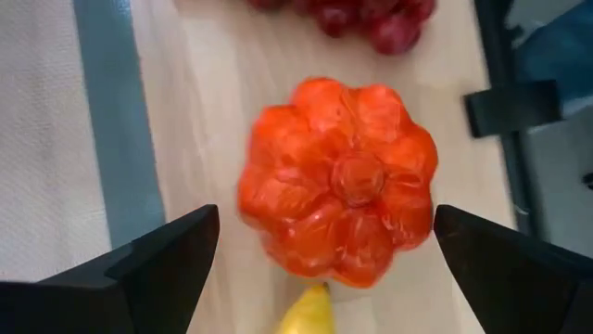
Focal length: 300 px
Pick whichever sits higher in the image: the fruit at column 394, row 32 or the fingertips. the fruit at column 394, row 32
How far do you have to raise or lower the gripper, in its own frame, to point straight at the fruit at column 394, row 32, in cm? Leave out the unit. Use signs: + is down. -6.8
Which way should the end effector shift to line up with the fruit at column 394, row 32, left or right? right
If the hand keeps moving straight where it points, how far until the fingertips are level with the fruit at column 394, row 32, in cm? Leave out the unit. 6.5
